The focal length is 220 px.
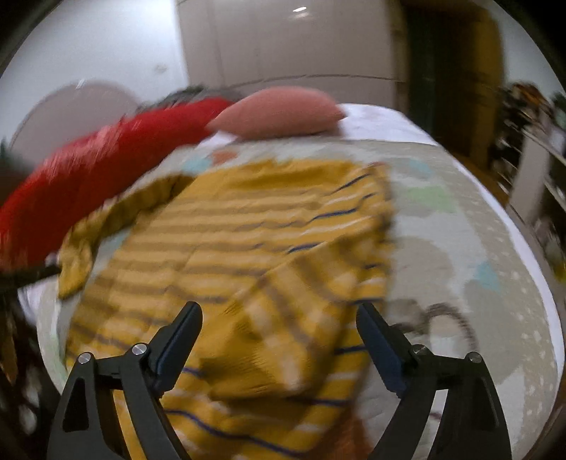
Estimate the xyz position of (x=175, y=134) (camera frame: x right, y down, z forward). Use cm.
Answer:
(-38.6, -40.5, 67.4)

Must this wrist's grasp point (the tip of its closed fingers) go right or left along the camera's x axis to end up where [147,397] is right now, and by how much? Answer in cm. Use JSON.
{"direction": "left", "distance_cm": 4.0}

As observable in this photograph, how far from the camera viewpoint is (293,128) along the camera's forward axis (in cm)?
58.7

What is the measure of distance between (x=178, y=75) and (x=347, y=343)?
2.650m

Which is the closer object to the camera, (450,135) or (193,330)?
(193,330)

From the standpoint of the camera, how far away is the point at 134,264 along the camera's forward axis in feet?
0.894

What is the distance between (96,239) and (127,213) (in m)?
0.101

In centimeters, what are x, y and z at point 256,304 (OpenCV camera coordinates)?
(-1.9, 5.0, 17.5)

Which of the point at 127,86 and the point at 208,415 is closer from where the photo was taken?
the point at 208,415

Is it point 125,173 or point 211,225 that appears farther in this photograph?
point 125,173

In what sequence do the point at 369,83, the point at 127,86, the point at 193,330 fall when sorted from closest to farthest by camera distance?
the point at 193,330 → the point at 127,86 → the point at 369,83

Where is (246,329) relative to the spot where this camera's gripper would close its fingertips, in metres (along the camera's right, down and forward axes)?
(-0.027, 0.032, 0.032)

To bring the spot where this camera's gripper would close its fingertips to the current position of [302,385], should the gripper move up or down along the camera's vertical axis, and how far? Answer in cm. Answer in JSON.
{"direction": "down", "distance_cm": 6.4}

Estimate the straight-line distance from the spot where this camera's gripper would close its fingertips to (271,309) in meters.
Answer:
0.047

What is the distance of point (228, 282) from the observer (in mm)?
224

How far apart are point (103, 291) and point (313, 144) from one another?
57.9cm

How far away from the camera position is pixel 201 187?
0.424 m

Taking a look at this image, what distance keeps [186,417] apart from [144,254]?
0.810 ft

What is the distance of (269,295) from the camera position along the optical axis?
0.590 ft

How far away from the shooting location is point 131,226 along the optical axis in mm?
366

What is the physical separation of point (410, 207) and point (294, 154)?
313mm

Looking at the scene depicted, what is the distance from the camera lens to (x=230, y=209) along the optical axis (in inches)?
13.52

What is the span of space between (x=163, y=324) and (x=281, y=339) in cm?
12.4

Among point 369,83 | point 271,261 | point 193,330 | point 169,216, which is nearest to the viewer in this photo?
point 193,330

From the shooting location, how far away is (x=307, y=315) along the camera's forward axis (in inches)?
6.64

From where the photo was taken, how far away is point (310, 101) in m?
0.540

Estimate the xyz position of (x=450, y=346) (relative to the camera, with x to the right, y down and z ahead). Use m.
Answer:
(0.162, 0.097, 0.140)
